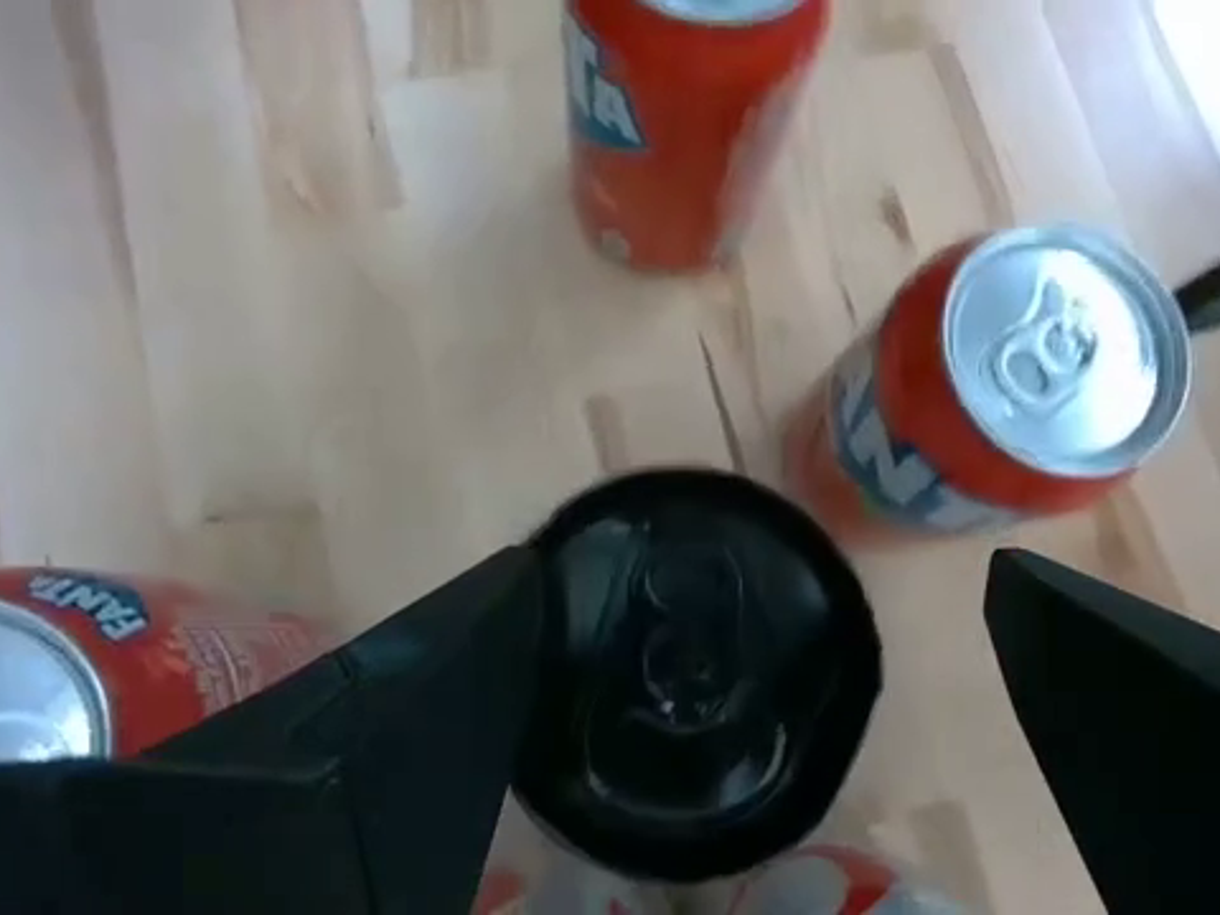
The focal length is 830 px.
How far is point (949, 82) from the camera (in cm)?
32.5
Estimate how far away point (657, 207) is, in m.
0.242
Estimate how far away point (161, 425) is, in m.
0.257
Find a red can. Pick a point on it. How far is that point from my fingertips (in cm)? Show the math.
Where the fingertips would meet: pixel (788, 592), depth ≈ 10.9 cm
Red can: pixel (687, 67), depth ≈ 18.4 cm
Ahead = object depth - fingertip depth = 18.4 - 10.9 = 7.5 cm
Right of the fingertips ≈ -1.5 cm
Down from the fingertips ≈ -10.4 cm
Total distance = sqrt(ahead^2 + right^2 + down^2) = sqrt(7.5^2 + (-1.5)^2 + (-10.4)^2) = 12.9 cm
